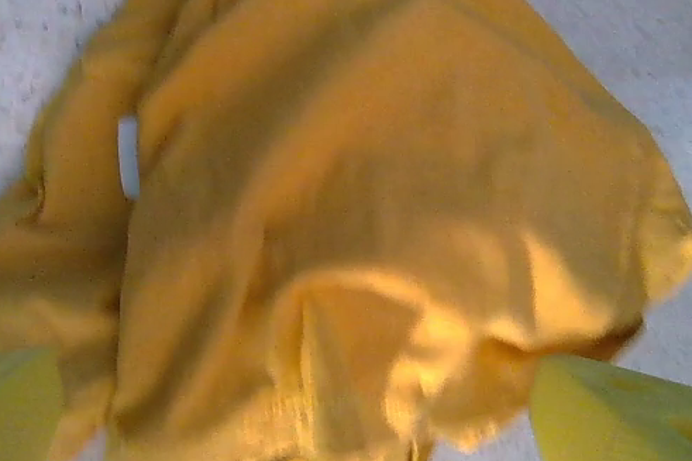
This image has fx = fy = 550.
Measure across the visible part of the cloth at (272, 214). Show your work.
True size ≈ 24.5 cm
Edge pixels: (94, 37), (492, 434)
Size in the image = √((492 - 94)² + (434 - 37)²) = 562 px
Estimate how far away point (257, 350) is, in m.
0.178
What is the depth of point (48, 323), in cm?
17.4
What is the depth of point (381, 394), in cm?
19.7
